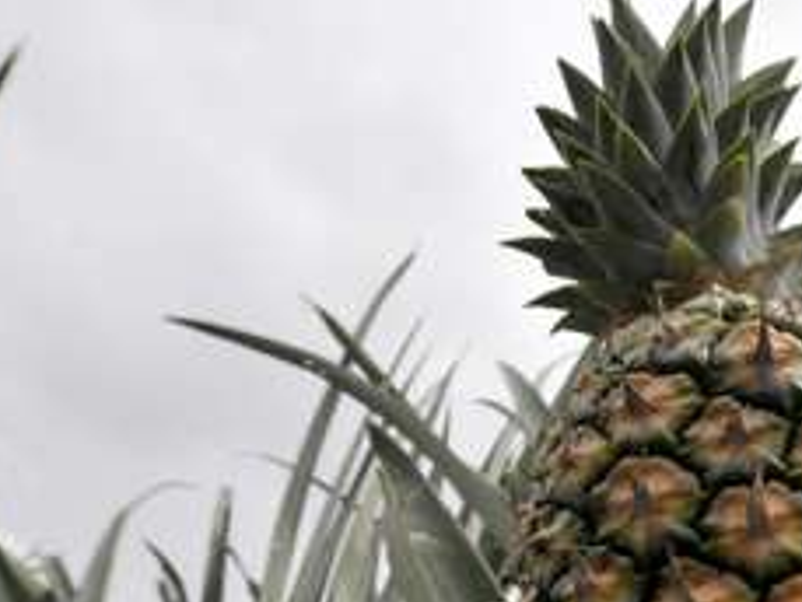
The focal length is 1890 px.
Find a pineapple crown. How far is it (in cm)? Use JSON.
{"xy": [663, 162], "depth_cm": 56.4}
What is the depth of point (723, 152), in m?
0.563
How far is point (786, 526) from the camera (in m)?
0.439
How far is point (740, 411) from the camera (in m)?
0.460
